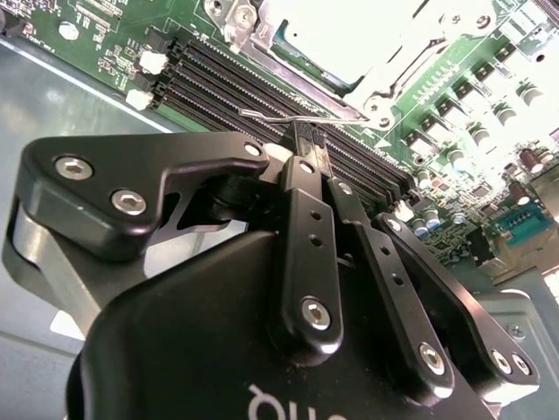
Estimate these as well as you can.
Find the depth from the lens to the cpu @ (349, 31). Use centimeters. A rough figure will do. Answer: 14 cm from the camera.
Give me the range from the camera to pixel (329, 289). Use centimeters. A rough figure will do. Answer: I'd say 8 cm.
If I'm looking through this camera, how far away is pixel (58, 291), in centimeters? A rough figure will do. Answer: Around 7 cm.
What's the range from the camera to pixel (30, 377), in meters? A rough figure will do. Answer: Estimated at 0.10 m.
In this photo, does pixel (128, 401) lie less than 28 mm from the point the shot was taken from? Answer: No
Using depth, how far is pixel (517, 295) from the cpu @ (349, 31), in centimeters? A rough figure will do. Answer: About 17 cm.
